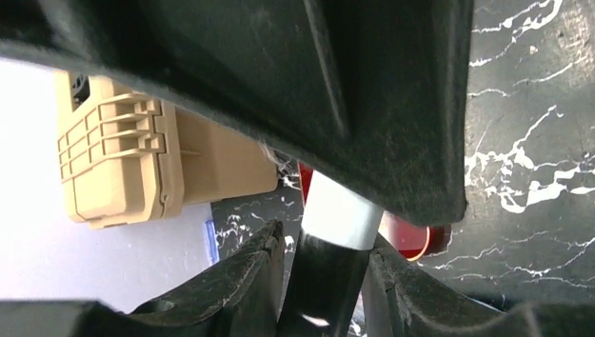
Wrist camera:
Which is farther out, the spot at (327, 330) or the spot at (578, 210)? the spot at (578, 210)
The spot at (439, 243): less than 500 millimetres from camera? yes
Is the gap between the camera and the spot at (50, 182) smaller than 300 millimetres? no
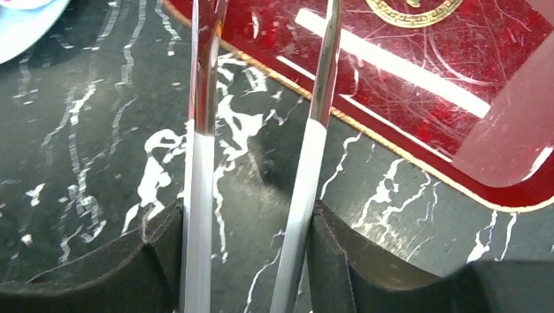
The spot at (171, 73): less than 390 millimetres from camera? yes
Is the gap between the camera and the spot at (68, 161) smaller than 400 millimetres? yes
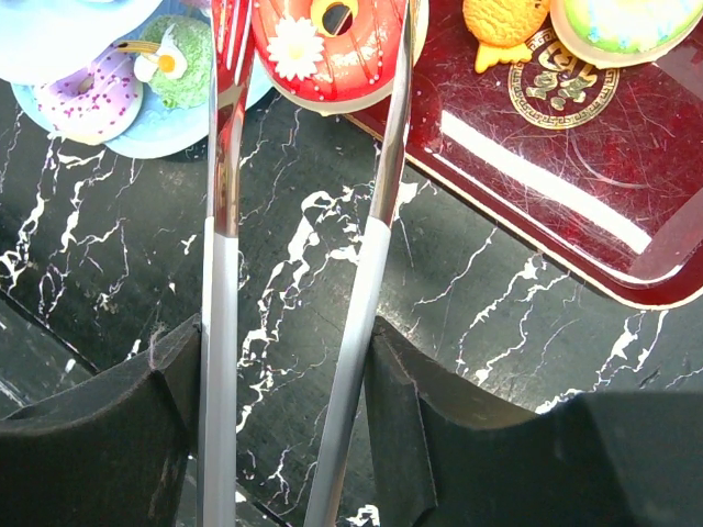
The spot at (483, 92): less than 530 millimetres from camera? yes
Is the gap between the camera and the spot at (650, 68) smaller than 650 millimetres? yes
